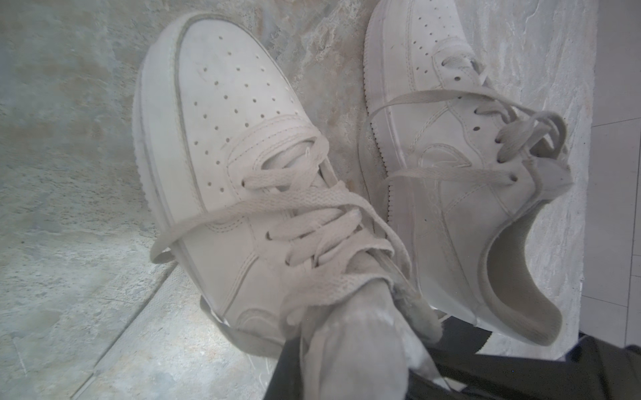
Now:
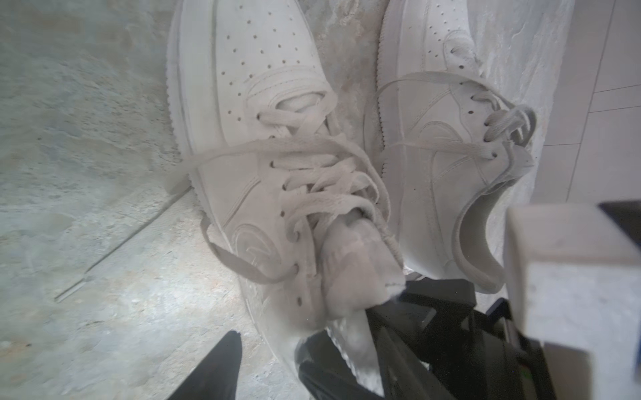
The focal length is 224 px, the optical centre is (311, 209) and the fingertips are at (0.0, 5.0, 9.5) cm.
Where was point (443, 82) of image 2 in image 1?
[437, 100]
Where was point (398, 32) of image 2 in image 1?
[381, 54]
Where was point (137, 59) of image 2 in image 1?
[109, 146]
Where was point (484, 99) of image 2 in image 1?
[490, 111]
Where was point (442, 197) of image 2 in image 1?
[458, 231]
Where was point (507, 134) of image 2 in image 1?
[527, 150]
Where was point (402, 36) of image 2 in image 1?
[385, 57]
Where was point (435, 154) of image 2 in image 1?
[441, 182]
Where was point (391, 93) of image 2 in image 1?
[383, 118]
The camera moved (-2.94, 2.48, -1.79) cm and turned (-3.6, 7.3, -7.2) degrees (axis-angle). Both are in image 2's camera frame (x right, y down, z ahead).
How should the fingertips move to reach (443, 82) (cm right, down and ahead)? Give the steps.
Same point in image 1: (437, 100)
Lens distortion: small
With the camera's turn undone = (437, 100) rotated by (3.6, -7.3, 7.2) degrees = (418, 104)
Parallax in x = 418 - 443 = -25 px
Pixels from centre = 418 - 311 = 107 px
Depth = (focal length * move right - pixels from centre * move ahead) / parallax = (224 * (-2.94) - 107 * (-1.79)) / (-25) = (-658.56 - (-191.53)) / (-25) = -467.03 / (-25) = 18.7 cm
Right of the camera ≈ 11.0 cm
Down from the camera ≈ -10.0 cm
From the fingertips = (right, down, depth) - fingertips = (11.0, -10.0, 18.7) - (0.0, 5.0, 9.5) = (11.0, -15.0, 9.2) cm
Between the fingers? no
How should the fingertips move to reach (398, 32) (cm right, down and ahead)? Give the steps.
Same point in image 1: (381, 54)
Lens distortion: small, but non-square pixels can throw off triangulation
Estimated depth ≈ 20.2 cm
Right of the camera ≈ 7.9 cm
Down from the camera ≈ -15.0 cm
From the fingertips = (right, down, depth) - fingertips = (7.9, -15.0, 20.2) - (0.0, 5.0, 9.5) = (7.9, -20.0, 10.7) cm
Between the fingers? no
